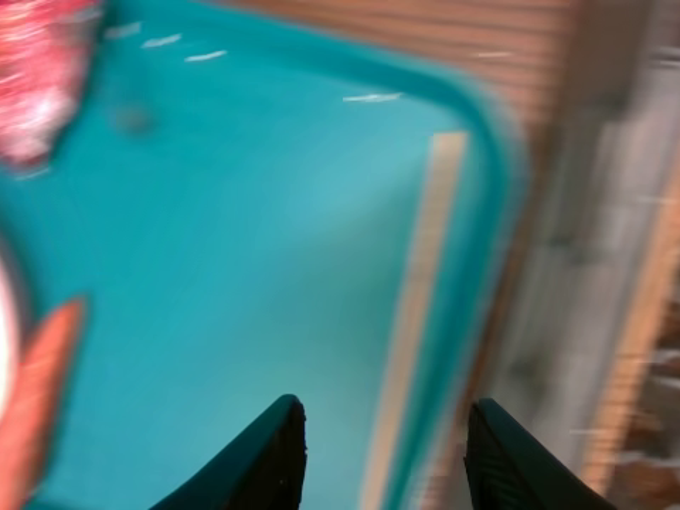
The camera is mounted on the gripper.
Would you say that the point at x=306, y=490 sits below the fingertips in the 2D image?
Yes.
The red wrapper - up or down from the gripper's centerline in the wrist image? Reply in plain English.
To line up on the red wrapper, the camera view shows the gripper should go up.
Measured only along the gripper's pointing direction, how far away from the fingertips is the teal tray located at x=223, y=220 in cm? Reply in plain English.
Measured along the approach axis, the fingertips are short of the teal tray by 14.9 centimeters.
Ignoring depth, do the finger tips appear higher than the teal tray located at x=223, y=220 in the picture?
No.
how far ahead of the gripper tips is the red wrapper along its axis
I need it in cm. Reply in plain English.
The remaining forward travel before the fingers are even with the red wrapper is 16.1 centimeters.
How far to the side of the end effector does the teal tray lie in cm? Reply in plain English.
For the fingers to line up with the teal tray, the hand should shift 8.3 centimeters left.
